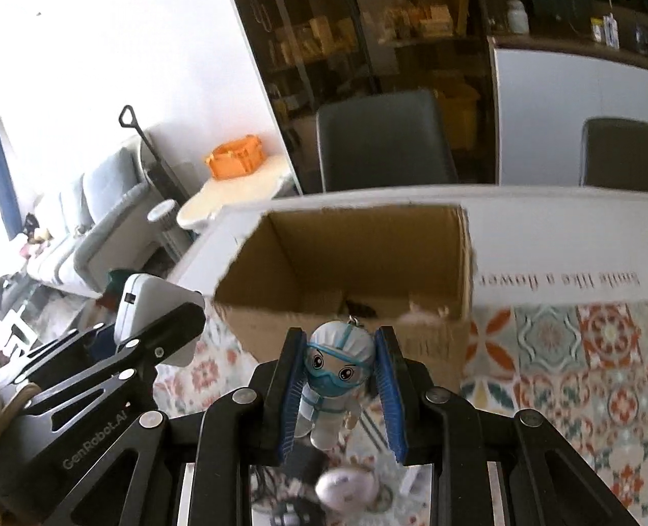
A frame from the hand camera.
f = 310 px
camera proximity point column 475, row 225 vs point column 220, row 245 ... Point column 475, row 225.
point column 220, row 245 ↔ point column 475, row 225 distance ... 20 in.
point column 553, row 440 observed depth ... 2 in.
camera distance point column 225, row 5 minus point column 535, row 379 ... 33 in.
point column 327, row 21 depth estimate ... 35 in.
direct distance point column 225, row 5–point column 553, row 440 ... 71 in.
